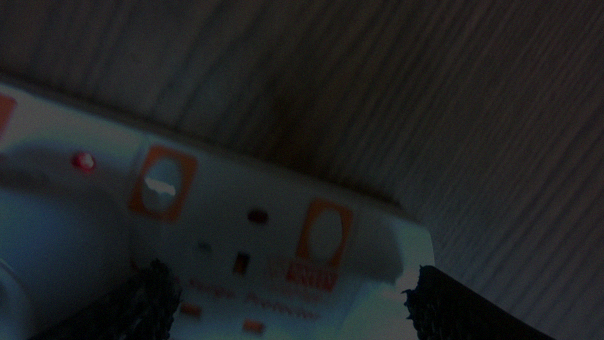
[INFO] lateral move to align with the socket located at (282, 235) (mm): 5 left
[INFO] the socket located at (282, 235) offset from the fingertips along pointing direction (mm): 10
